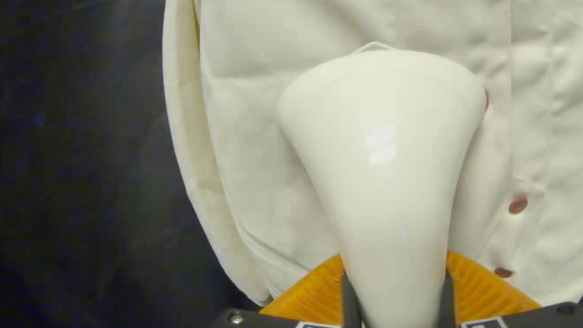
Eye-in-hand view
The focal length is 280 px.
Q: What's the straight distance from the spot at (316, 300) over to the spot at (550, 1)? Give it in mm.
A: Approximately 209 mm
Q: How far are the spot at (177, 82) and the spot at (581, 105) from each other? Give it in mm.
A: Approximately 265 mm
Q: Tell me the distance from the camera to the spot at (299, 242). Give it in mm.
A: Approximately 198 mm
Q: Compute the depth of the spot at (177, 82) in camera coordinates. Give it in mm.
A: Approximately 177 mm
Q: Say whether the spot at (581, 105) is located less than 200 mm from the camera that shot this.
A: Yep
